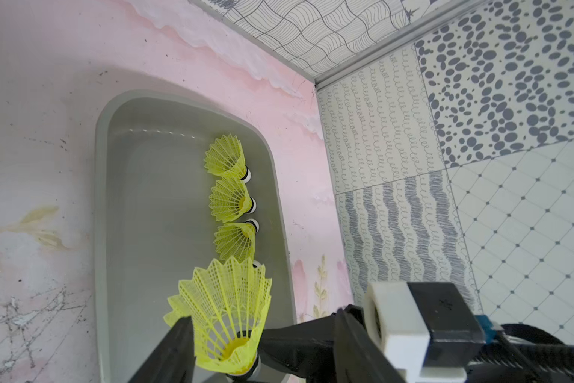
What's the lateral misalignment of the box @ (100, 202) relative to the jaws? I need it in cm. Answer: left: 13.9 centimeters
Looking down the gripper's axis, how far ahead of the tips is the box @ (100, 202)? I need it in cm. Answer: 12.4 centimeters
